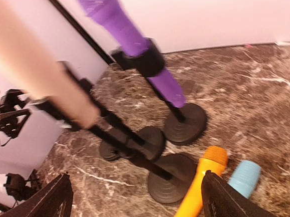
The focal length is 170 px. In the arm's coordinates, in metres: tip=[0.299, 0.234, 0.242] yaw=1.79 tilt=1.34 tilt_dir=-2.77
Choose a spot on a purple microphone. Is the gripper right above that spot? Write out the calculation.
Purple microphone: pixel (126, 37)
Where the gripper would land: (213, 215)
Offset right in the picture ≈ 0.000 m
Offset up in the picture ≈ 0.167 m
Picture right, in the arm's axes = (cos(yaw), sin(yaw)) = (cos(1.79), sin(1.79)) = (-0.217, 0.976)
Picture up, in the arm's axes = (-sin(yaw), cos(yaw)) = (-0.976, -0.217)
Move = offset right * picture right + offset up * picture up = 0.000 * (-0.217, 0.976) + 0.167 * (-0.976, -0.217) = (-0.163, -0.036) m
New position = tip + move = (0.299, 0.234) + (-0.163, -0.036) = (0.136, 0.198) m
Length of the move = sqrt((-0.163)^2 + (-0.036)^2) = 0.167 m
Lined up (within 0.02 m)? 0.167 >= 0.02, so no
